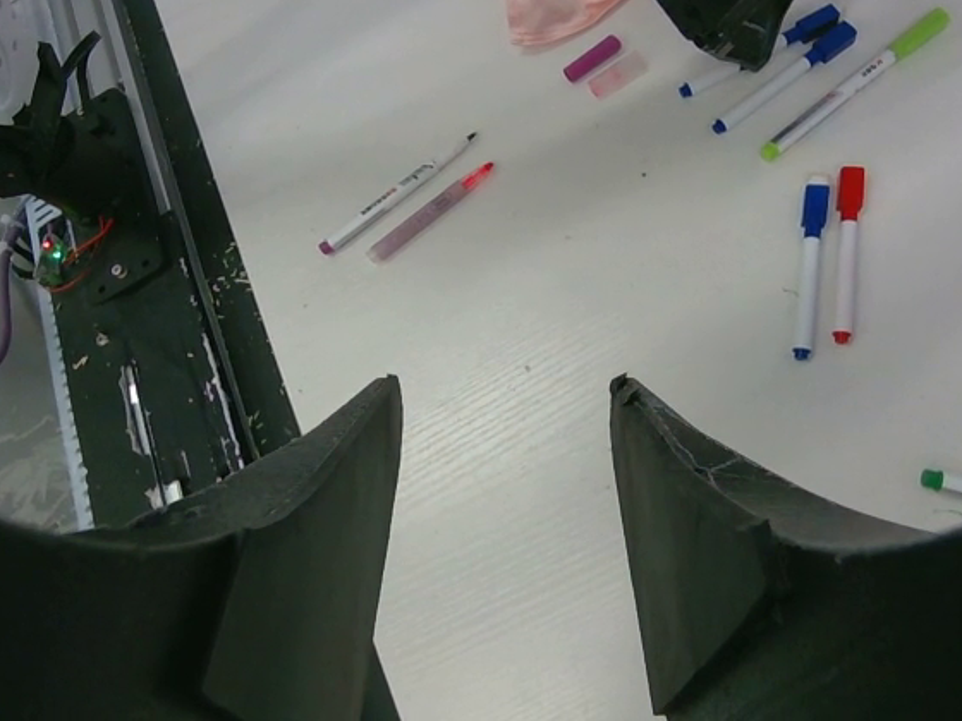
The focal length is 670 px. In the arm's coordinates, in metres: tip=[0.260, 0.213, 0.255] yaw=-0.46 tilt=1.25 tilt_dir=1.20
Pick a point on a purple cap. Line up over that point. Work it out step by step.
Purple cap: pixel (588, 60)
Spot straight below the gripper: (614, 487)
Gap right in the image ≈ -0.003 m
Gap up in the image ≈ 0.284 m
Image right, in the arm's axes = (cos(yaw), sin(yaw)) = (cos(-0.46), sin(-0.46)) = (0.896, -0.444)
Image up, in the arm's axes = (-sin(yaw), cos(yaw)) = (0.444, 0.896)
Move = gap right · image right + gap up · image up = -0.003 · (0.896, -0.444) + 0.284 · (0.444, 0.896) = (0.123, 0.256) m
New position = tip + move = (0.260, 0.213) + (0.123, 0.256) = (0.383, 0.469) m
Distance to move = √(0.123² + 0.256²) = 0.284 m
Lined up already (within 0.02 m)? 0.284 ≥ 0.02, so no
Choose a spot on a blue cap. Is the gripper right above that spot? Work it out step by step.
Blue cap: pixel (820, 21)
Spot straight below the gripper: (614, 487)
Gap right in the image ≈ 0.145 m
Gap up in the image ≈ 0.281 m
Image right, in the arm's axes = (cos(yaw), sin(yaw)) = (cos(-0.46), sin(-0.46)) = (0.896, -0.444)
Image up, in the arm's axes = (-sin(yaw), cos(yaw)) = (0.444, 0.896)
Move = gap right · image right + gap up · image up = 0.145 · (0.896, -0.444) + 0.281 · (0.444, 0.896) = (0.255, 0.187) m
New position = tip + move = (0.260, 0.213) + (0.255, 0.187) = (0.515, 0.400) m
Distance to move = √(0.255² + 0.187²) = 0.316 m
Lined up (within 0.02 m)? 0.316 ≥ 0.02, so no
